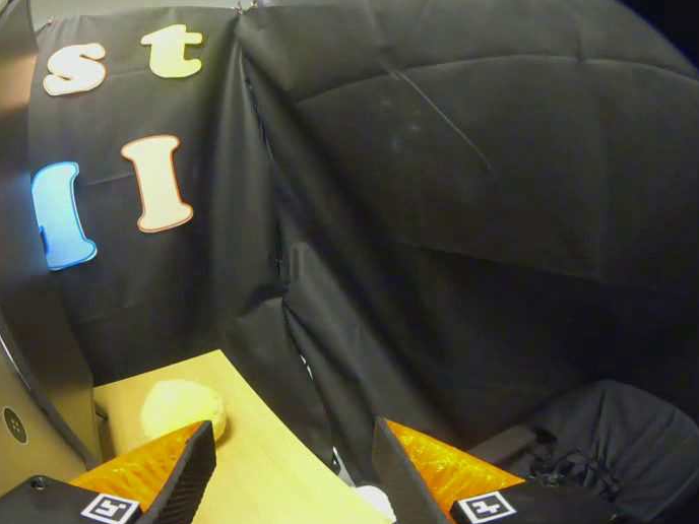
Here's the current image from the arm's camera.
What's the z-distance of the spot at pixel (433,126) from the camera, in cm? Depth: 48.6 centimeters.
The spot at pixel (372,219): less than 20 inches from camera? nope
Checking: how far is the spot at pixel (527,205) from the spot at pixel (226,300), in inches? Somewhere around 33.9 inches.
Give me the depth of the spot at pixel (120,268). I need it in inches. About 27.3 inches from the camera.
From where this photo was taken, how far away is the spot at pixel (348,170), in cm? It's roughly 66.2 centimeters from the lens.
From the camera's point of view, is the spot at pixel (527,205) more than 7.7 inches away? yep
